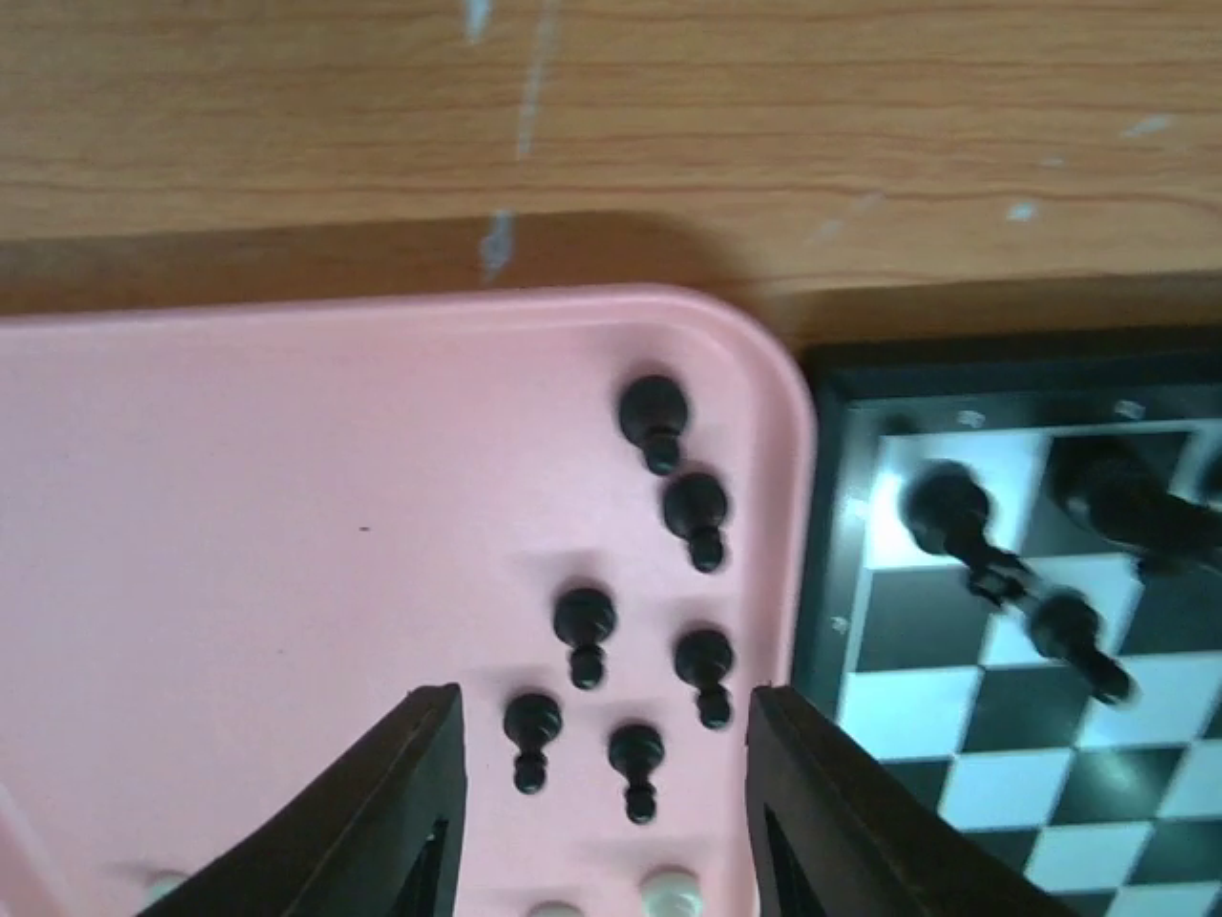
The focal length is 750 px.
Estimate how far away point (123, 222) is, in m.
0.137
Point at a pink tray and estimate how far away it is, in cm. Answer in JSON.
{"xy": [281, 516], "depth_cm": 16.6}
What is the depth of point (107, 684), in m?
0.188
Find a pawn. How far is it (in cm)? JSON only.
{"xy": [531, 715], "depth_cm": 19.2}
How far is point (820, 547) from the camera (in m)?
0.159
